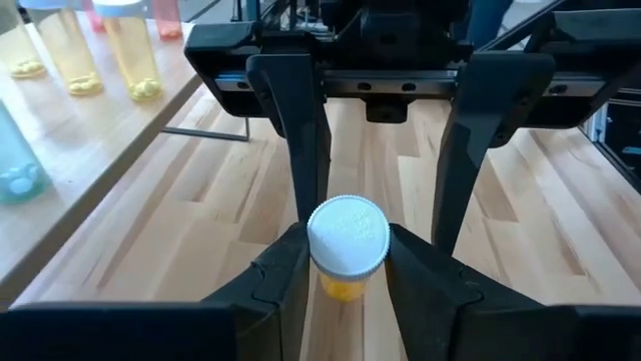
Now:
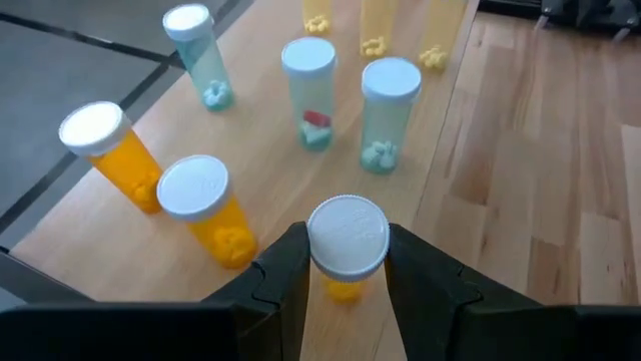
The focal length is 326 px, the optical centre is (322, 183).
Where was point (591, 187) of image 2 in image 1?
hidden
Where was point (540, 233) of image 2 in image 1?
hidden
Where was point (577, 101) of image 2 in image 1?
[363, 141]
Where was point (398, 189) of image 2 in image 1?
[30, 216]
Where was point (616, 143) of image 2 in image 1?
[394, 171]
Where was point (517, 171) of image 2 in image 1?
hidden
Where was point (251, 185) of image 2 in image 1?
out of view
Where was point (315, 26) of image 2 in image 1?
[17, 66]
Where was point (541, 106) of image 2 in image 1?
[333, 147]
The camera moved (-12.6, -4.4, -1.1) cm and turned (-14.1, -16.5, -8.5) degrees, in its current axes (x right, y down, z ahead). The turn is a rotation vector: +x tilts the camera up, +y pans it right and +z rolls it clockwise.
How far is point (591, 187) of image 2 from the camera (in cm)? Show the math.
In image 1: hidden, so can't triangulate
Depth by eye ~ 34.1 cm
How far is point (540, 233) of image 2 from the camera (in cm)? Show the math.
In image 1: hidden, so can't triangulate
Depth by eye ~ 31.7 cm
